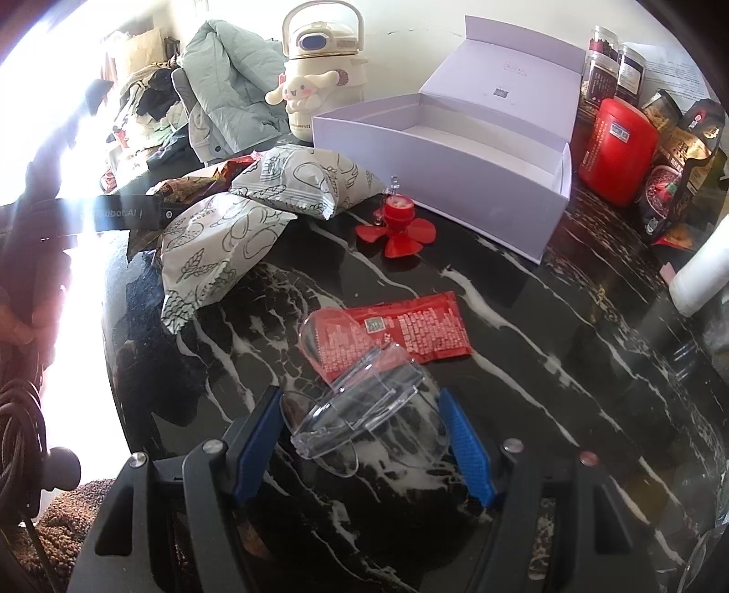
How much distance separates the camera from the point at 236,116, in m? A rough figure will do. The point at 236,116 sits about 0.56 metres away.
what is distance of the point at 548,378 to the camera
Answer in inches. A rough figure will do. Estimated at 5 inches.
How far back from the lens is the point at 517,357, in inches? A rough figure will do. The point at 517,357 sits about 5 inches away.
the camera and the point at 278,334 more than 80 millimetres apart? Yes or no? Yes.
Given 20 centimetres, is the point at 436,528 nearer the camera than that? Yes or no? Yes.
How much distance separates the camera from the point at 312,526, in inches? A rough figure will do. That's 4 inches.
